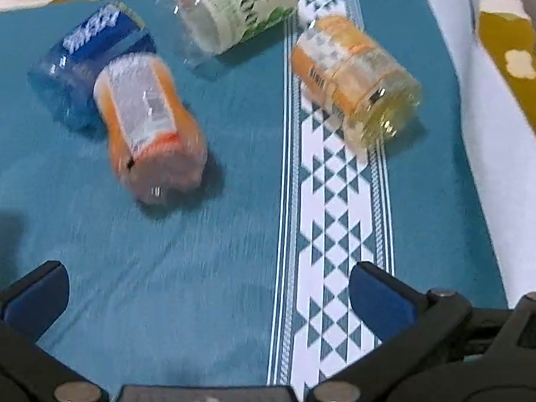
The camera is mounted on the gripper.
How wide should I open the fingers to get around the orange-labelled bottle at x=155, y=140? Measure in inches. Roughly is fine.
2 in
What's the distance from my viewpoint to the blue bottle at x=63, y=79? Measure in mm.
288 mm
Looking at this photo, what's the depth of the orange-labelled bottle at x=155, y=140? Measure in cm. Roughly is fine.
24 cm
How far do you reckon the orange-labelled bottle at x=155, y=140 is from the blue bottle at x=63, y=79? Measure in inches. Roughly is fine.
4 in
